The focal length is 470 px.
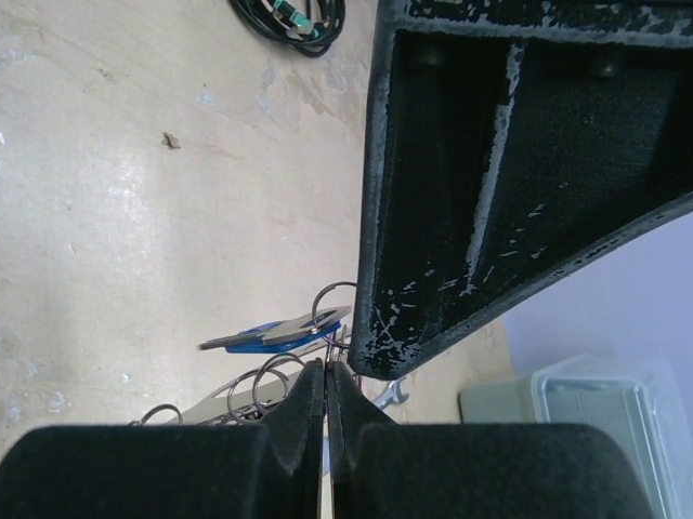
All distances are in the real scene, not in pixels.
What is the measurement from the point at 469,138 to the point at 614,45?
27mm

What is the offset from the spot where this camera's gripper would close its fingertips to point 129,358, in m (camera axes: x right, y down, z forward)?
(-0.147, 0.042, 0.178)

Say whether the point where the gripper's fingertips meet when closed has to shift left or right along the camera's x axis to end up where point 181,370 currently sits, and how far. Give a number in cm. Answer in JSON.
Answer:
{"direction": "left", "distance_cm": 11.9}

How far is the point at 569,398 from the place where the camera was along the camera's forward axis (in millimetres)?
526

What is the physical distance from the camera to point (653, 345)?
0.653 m

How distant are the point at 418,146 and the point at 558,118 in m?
0.025

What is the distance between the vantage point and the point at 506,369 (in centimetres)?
73.9

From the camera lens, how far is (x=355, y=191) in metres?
0.558

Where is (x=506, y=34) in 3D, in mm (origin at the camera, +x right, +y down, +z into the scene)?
(25, -36, 75)

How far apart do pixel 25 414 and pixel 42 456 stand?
1.011 ft

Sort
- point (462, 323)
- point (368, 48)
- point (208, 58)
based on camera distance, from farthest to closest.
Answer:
point (368, 48), point (208, 58), point (462, 323)

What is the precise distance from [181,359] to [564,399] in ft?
1.367

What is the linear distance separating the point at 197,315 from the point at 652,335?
0.613 m

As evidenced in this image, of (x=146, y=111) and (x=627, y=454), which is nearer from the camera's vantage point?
(x=627, y=454)

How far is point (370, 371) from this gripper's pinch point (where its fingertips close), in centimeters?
3.5

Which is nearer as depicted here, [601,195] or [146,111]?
[601,195]

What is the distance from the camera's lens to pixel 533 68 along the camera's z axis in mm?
83

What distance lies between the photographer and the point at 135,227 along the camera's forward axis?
1.152ft

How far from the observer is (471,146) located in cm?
9.1

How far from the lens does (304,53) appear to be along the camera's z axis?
0.542 meters

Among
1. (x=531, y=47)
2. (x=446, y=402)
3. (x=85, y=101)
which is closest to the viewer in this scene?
(x=531, y=47)

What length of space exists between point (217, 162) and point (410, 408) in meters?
0.344

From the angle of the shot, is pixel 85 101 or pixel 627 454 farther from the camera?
pixel 85 101

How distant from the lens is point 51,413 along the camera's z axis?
28.3 centimetres

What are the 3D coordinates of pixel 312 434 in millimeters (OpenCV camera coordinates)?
(-6, 29, 77)

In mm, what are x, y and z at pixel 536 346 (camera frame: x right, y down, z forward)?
(303, 140, 757)

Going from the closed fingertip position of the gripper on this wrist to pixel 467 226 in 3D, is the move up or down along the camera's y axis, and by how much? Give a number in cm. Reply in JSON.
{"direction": "up", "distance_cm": 3.5}
